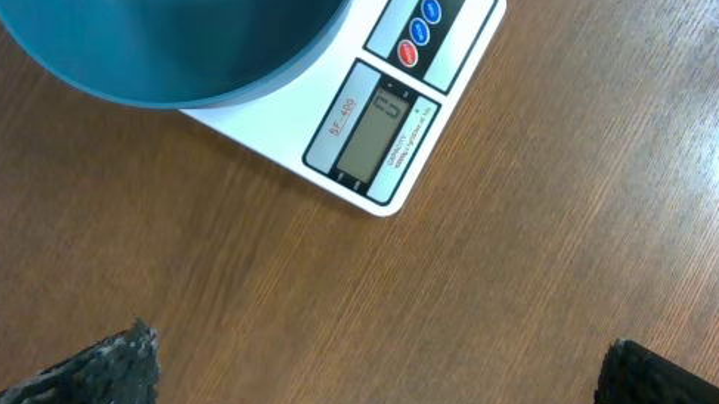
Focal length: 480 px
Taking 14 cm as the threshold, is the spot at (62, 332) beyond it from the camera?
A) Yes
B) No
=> A)
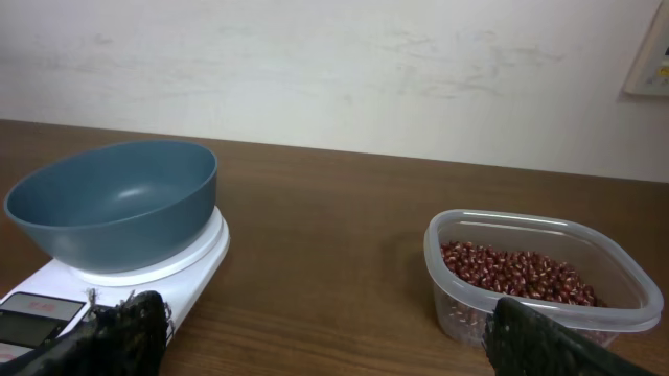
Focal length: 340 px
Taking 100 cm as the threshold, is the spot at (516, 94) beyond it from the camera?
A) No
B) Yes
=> A)
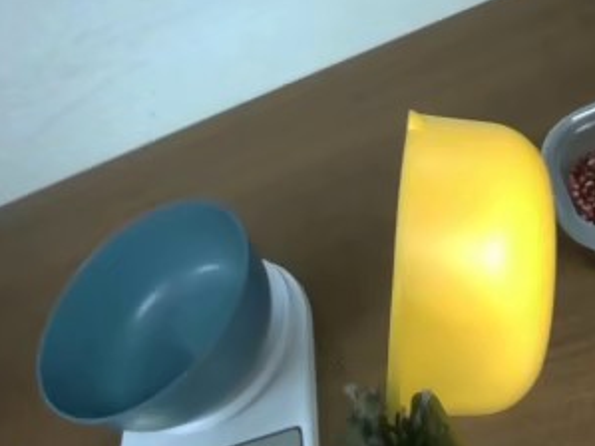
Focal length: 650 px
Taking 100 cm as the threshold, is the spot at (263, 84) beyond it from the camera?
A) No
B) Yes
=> A)
